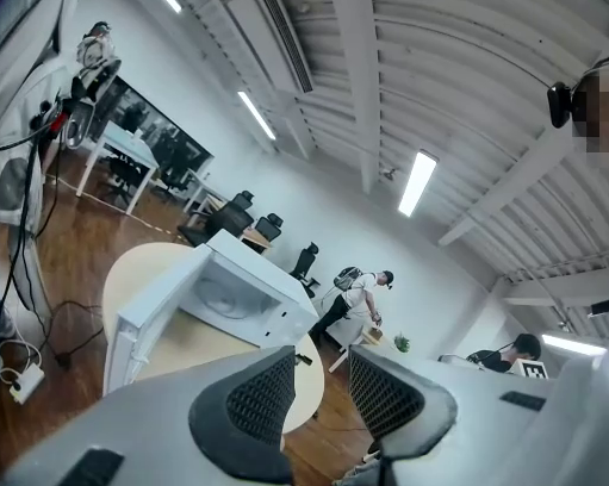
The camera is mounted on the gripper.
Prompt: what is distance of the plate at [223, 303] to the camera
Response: About 0.68 meters.

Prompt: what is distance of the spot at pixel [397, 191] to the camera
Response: About 3.05 meters.

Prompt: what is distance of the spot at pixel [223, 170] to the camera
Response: About 4.42 meters.

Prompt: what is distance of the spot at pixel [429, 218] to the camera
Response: About 2.85 meters.

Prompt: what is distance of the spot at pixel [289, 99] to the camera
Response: About 2.71 meters.

